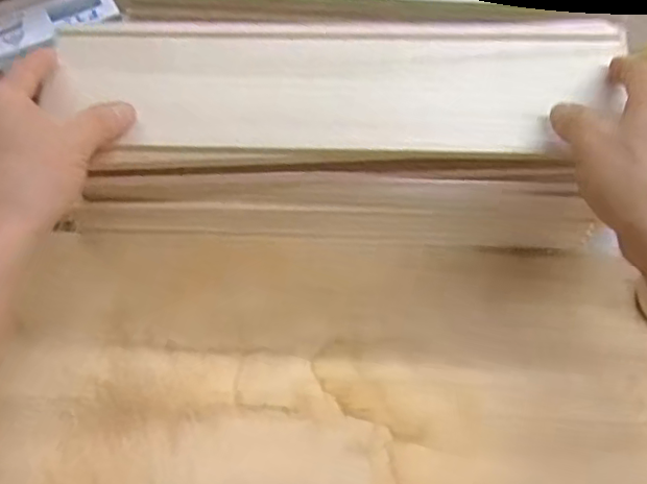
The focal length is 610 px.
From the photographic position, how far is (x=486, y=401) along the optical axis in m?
0.39

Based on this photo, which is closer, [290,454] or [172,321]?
[290,454]

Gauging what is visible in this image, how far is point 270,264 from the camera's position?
441 mm

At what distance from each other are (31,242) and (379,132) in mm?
217

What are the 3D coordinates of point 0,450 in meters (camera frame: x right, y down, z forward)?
(-0.201, 0.130, 0.381)

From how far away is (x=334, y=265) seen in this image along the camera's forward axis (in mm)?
435

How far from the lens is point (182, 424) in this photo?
0.39 m

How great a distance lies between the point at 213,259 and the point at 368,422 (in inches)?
6.32

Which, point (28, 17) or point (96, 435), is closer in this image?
point (96, 435)

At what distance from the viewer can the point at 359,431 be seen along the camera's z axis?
1.256ft

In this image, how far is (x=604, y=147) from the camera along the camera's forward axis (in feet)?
0.98

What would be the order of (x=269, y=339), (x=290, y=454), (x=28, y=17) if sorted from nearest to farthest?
(x=290, y=454), (x=269, y=339), (x=28, y=17)

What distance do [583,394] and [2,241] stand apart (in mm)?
345

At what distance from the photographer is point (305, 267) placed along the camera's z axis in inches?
17.23

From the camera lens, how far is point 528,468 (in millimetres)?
361

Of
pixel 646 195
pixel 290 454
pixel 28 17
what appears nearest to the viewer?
pixel 646 195

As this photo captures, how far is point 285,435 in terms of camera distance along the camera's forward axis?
1.260 feet

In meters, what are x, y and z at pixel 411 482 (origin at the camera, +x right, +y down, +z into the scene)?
(0.052, 0.143, 0.364)

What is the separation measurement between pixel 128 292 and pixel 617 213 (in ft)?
1.04

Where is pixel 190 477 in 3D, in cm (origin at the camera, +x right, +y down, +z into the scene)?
(-8.0, 14.2, 37.1)

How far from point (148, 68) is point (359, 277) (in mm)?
200

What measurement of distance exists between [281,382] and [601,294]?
0.762ft

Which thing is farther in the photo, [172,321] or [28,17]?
[28,17]
